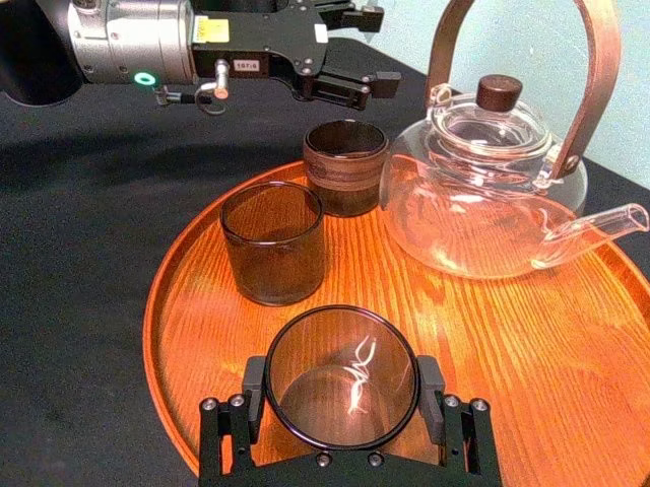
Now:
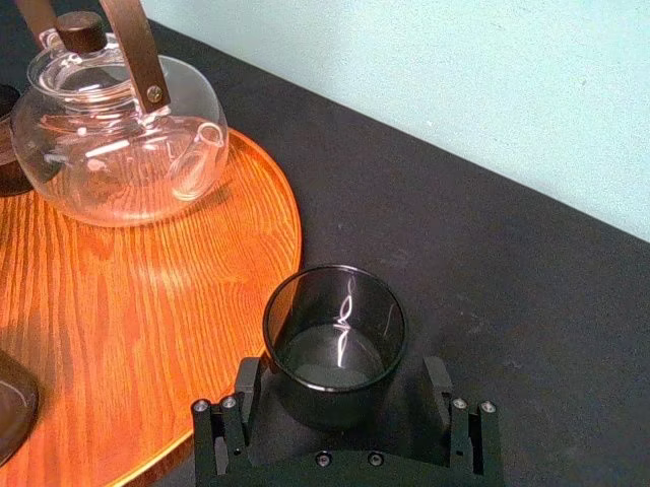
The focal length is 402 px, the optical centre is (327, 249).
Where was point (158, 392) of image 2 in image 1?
[524, 472]
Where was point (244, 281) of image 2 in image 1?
[601, 375]
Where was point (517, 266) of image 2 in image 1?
out of view
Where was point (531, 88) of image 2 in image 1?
out of view
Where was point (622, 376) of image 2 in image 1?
out of view
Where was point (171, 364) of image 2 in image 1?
[531, 444]
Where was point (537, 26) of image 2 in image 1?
out of view
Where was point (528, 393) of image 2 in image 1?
out of view
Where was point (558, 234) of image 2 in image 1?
out of view
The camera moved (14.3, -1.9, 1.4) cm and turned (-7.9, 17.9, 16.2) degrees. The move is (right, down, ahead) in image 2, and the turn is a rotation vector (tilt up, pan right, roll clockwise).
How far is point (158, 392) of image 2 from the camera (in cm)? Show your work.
In image 1: (524, 472)
Lens distortion: small
Corrected for the turn = (524, 472) rotated by (7.9, -17.9, -16.2) degrees = (418, 349)
Shift in x = 418 − 158 = 260 px
Pixels from centre = 418 − 327 = 91 px
Depth = (focal length × move right − pixels from centre × move ahead) / shift = (402 × 14.3 − 91 × 1.4) / 260 = (5748.6 − 127.4) / 260 = 5621.2 / 260 = 21.6 cm
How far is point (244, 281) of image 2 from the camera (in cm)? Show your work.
In image 1: (601, 375)
Lens distortion: small
Corrected for the turn = (601, 375) rotated by (7.9, -17.9, -16.2) degrees = (455, 251)
Shift in x = 455 − 244 = 211 px
Pixels from centre = 455 − 327 = 128 px
Depth = (focal length × move right − pixels from centre × move ahead) / shift = (402 × 14.3 − 128 × 1.4) / 211 = (5748.6 − 179.2) / 211 = 5569.4 / 211 = 26.4 cm
